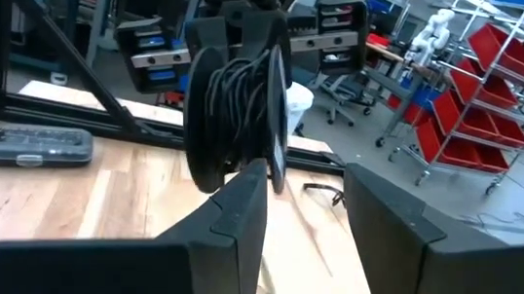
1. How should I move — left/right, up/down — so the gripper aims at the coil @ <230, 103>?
Left by 31 millimetres, then up by 16 millimetres
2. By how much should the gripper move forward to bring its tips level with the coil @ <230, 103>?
Roughly 30 millimetres
